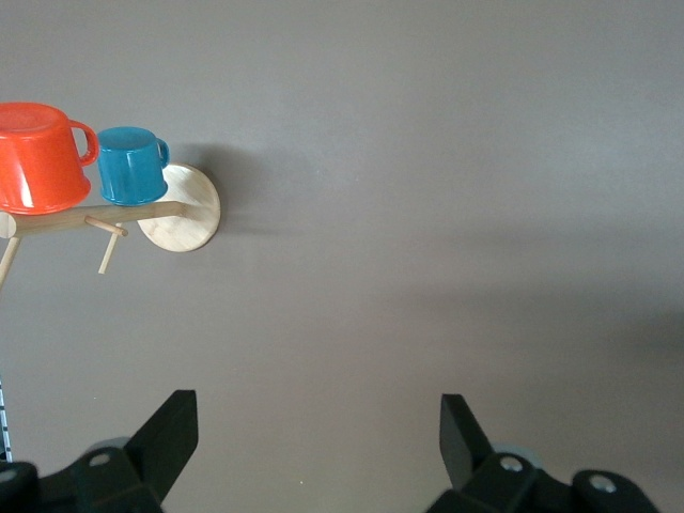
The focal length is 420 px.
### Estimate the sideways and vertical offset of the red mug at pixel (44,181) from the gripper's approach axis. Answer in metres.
left: 0.232 m, then up: 0.111 m

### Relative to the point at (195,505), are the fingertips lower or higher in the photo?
higher

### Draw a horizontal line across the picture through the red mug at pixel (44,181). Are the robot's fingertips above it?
no

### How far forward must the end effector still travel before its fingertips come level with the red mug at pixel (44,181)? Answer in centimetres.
17.5 cm

